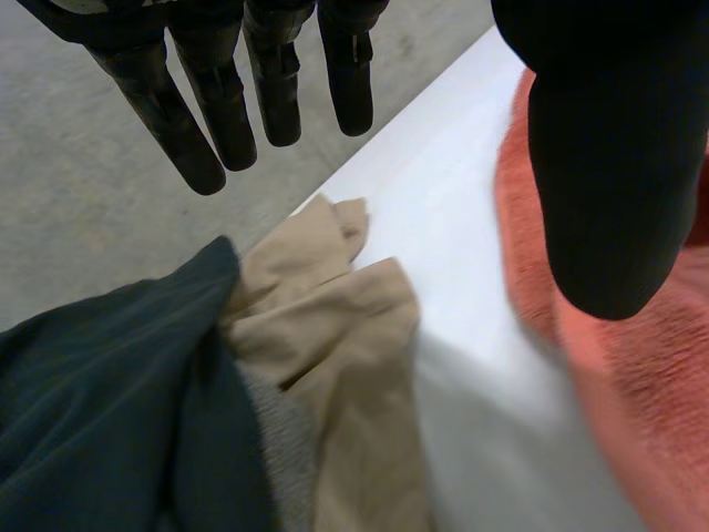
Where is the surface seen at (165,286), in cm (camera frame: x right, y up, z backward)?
(-15.7, -1.4, -35.8)

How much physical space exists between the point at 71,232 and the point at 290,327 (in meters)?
0.379

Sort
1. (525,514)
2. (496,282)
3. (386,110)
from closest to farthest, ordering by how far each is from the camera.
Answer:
1. (525,514)
2. (496,282)
3. (386,110)

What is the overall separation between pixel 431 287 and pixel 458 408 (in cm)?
9.9

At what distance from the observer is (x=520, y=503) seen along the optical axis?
6.73 inches

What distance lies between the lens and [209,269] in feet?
1.185

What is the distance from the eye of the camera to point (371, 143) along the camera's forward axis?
0.622 m

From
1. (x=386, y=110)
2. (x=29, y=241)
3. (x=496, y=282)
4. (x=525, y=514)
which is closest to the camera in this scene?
(x=525, y=514)

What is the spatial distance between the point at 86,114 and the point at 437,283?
1.472 feet

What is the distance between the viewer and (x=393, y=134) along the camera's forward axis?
59.6 cm

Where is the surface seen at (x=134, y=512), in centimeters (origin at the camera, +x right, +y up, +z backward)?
(-9.4, -10.3, -18.3)

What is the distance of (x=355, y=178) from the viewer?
559mm

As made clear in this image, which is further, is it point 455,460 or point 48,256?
point 48,256

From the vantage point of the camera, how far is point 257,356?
273 millimetres

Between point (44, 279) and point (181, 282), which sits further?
point (44, 279)

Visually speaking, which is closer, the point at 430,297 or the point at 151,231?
the point at 430,297

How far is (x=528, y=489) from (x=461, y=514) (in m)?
0.030

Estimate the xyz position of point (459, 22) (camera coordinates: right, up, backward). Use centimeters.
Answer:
(16.8, 40.1, -70.1)

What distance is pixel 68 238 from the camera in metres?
0.509

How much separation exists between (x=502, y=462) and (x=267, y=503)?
10.6 centimetres

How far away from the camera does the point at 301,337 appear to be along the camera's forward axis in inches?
10.93

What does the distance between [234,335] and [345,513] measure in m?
0.129

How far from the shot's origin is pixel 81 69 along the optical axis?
477 millimetres
